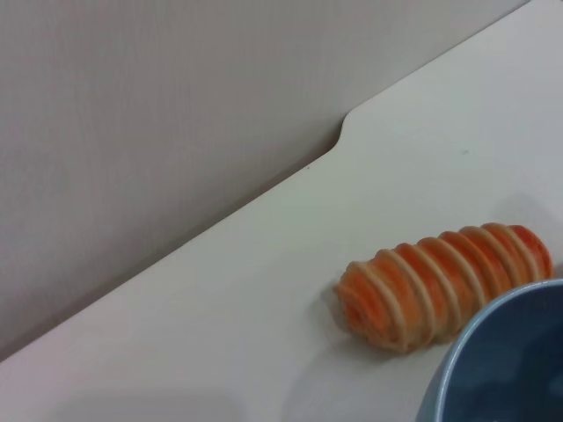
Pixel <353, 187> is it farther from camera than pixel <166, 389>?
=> Yes
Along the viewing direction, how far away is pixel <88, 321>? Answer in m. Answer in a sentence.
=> The depth is 0.332 m.
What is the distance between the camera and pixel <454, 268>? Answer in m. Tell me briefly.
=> 0.334 m, roughly.
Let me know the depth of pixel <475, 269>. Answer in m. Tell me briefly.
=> 0.336 m or so.
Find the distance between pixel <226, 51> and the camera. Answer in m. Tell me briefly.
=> Roughly 0.329 m from the viewpoint.
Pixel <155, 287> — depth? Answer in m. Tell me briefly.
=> Close to 0.352 m.
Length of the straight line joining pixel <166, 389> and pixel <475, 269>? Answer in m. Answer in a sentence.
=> I'd say 0.200 m.
